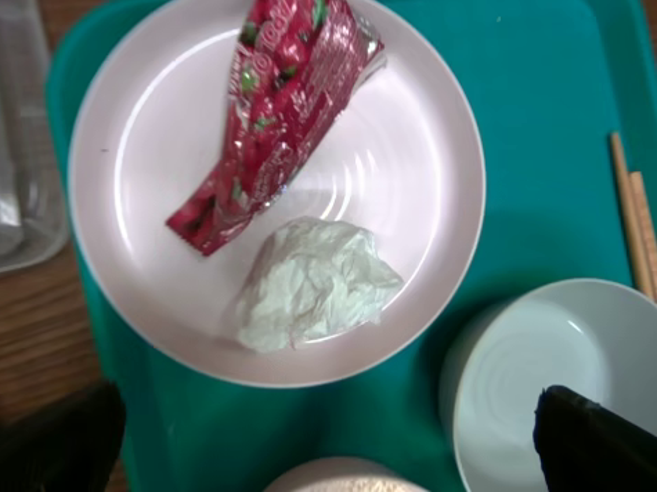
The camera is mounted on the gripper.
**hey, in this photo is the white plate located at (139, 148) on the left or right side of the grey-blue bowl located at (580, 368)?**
left

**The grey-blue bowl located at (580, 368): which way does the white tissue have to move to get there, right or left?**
right

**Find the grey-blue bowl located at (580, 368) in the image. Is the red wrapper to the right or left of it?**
left

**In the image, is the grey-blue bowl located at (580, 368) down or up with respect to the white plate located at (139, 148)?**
down

